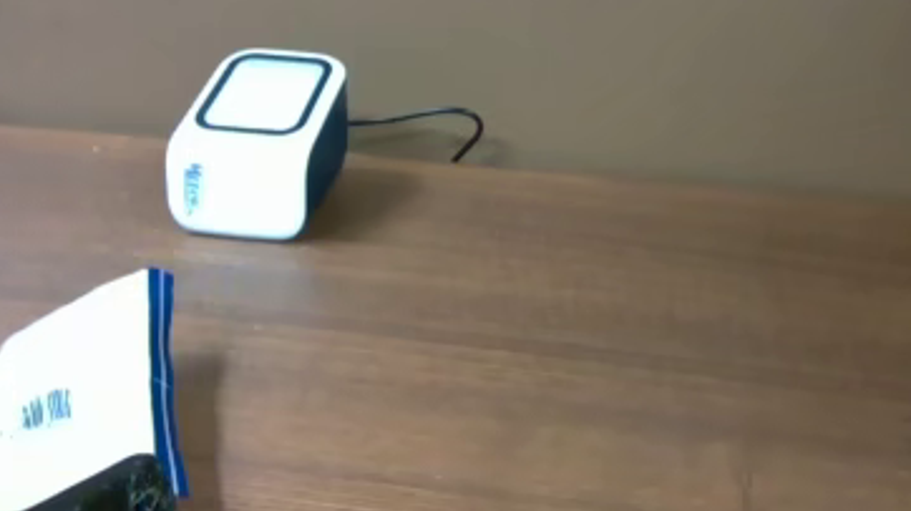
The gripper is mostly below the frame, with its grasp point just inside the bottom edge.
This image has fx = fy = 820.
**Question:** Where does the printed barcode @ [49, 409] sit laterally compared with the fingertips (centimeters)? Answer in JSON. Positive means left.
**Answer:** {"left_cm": 19.4}

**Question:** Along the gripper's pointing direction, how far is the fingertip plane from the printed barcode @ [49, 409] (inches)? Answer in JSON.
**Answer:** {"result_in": 6.6}

